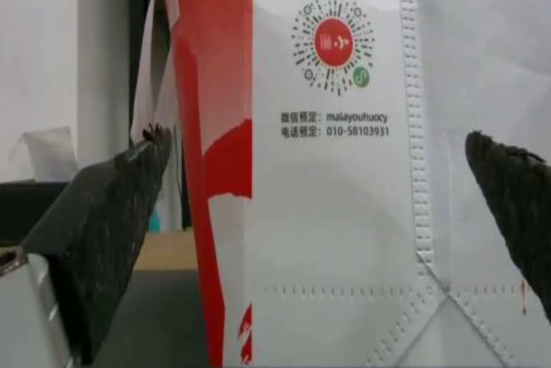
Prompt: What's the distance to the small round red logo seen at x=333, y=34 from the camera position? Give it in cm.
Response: It's 19.4 cm away.

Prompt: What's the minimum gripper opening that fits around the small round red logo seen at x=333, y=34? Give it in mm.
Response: 21 mm, roughly.

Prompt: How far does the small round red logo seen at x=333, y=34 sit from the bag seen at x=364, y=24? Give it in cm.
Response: Roughly 1.8 cm.

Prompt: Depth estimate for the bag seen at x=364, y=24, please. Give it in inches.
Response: Roughly 7.7 in.

